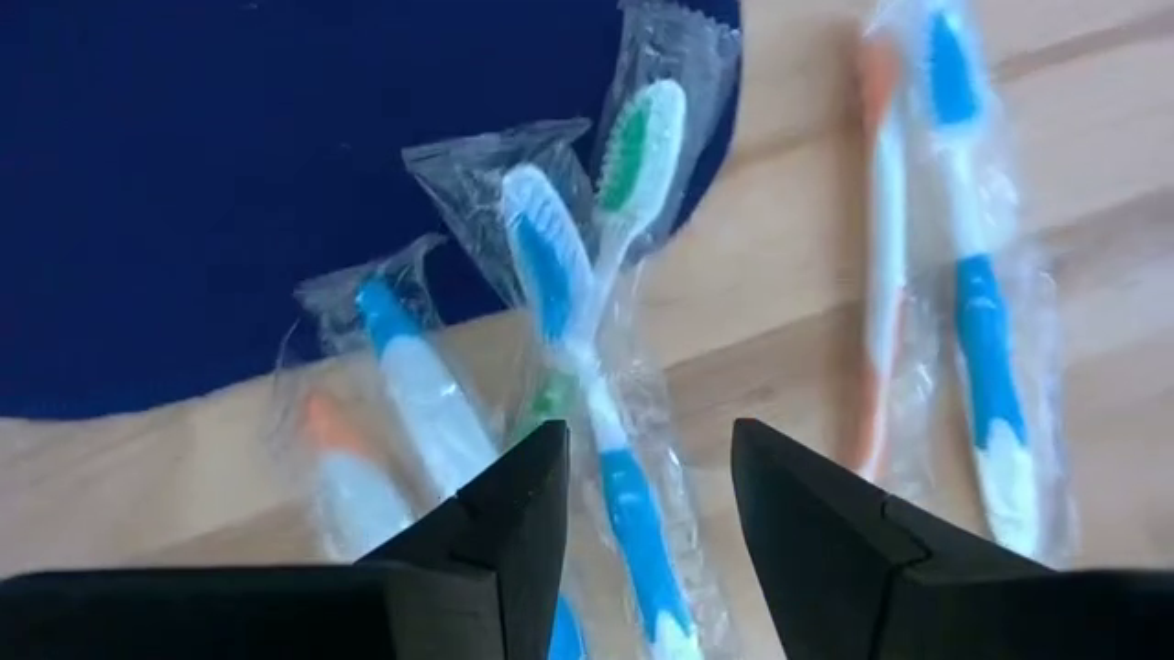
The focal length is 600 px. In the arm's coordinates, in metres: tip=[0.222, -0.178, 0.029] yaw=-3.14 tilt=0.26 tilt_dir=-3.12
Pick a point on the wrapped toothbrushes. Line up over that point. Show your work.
Wrapped toothbrushes: pixel (606, 422)
Where the gripper would land: (614, 393)
Offset right in the image ≈ -0.002 m
Offset up in the image ≈ -0.006 m
Image right, in the arm's axes = (cos(yaw), sin(yaw)) = (cos(-3.14), sin(-3.14)) = (-1.000, -0.002)
Image up, in the arm's axes = (-sin(yaw), cos(yaw)) = (0.002, -1.000)
Move = offset right * image right + offset up * image up = -0.002 * (-1.000, -0.002) + (-0.006) * (0.002, -1.000) = (0.002, 0.006) m
Target = tip + move = (0.222, -0.178) + (0.002, 0.006) = (0.224, -0.172) m
Length of the move = sqrt(0.002^2 + 0.006^2) = 0.006 m
Already lined up (within 0.02 m)? 0.006 < 0.02, so yes
